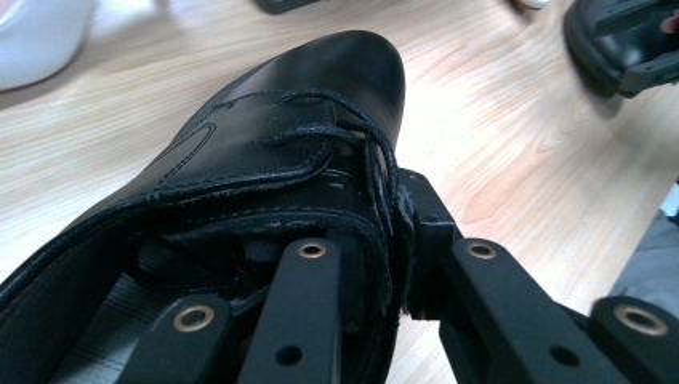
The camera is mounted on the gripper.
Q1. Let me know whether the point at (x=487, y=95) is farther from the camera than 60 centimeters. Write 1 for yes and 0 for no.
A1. 0

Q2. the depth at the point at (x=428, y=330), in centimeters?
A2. 23.0 centimeters

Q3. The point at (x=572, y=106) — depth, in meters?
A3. 0.380 meters

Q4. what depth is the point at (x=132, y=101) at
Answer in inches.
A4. 8.6 inches

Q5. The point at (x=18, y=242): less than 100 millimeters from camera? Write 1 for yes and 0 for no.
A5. 0

